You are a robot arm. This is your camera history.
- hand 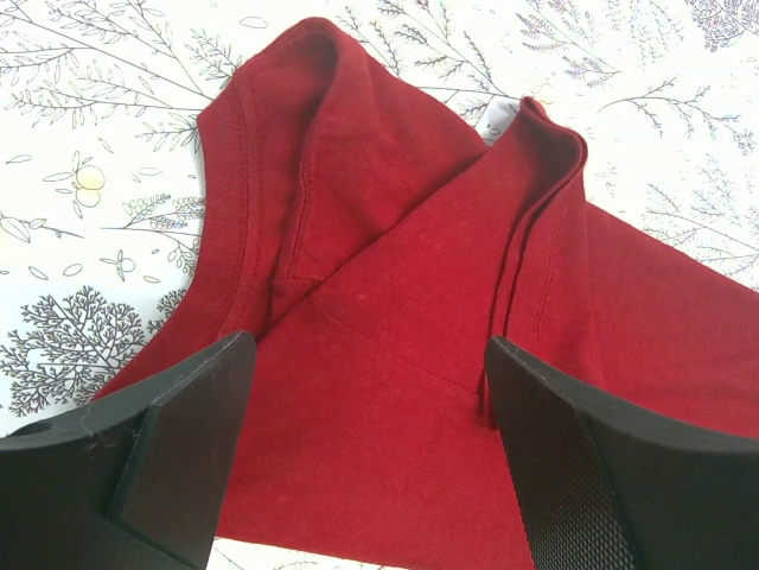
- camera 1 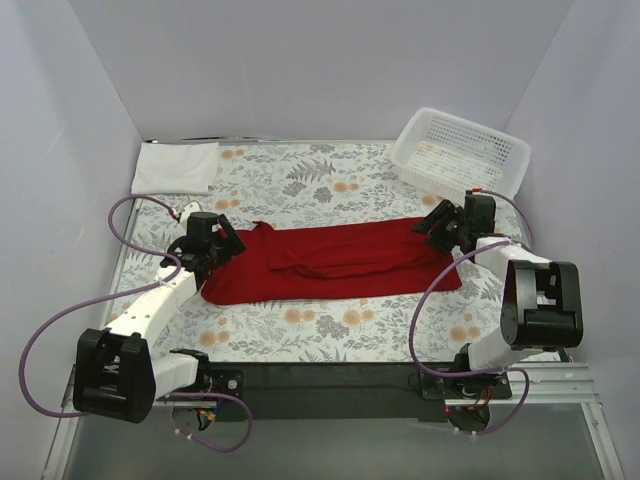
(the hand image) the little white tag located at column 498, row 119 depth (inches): 9.3
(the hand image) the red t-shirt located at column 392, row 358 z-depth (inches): 8.7
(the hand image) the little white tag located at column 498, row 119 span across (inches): 0.6
